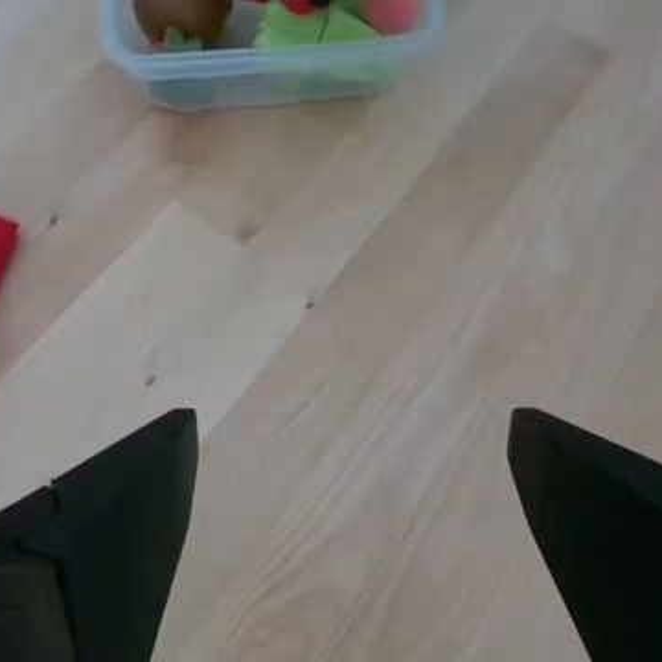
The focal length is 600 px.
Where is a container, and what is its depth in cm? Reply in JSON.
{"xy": [239, 74], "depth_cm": 28.9}
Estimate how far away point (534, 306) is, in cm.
30.4
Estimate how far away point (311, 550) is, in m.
0.256
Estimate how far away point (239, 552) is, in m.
0.254
